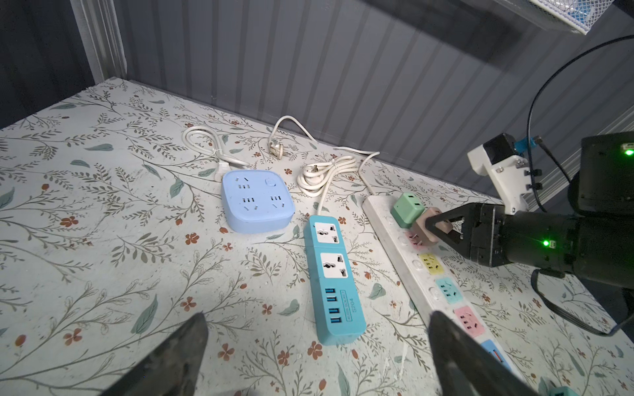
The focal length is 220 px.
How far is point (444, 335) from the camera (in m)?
0.082
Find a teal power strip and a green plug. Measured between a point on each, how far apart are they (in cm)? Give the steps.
Teal power strip: at (340, 319), depth ≈ 24.9 cm
Green plug: at (408, 208), depth ≈ 37.5 cm
Difference across the image ≈ 16.9 cm
Depth difference = 37.5 - 24.9 = 12.6 cm
Distance = √(difference across the image² + depth difference²) = √(16.9² + 12.6²) = 21.1 cm
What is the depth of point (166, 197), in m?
0.316
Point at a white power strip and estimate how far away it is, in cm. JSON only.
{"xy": [426, 277], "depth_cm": 33.2}
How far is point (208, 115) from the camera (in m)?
0.490
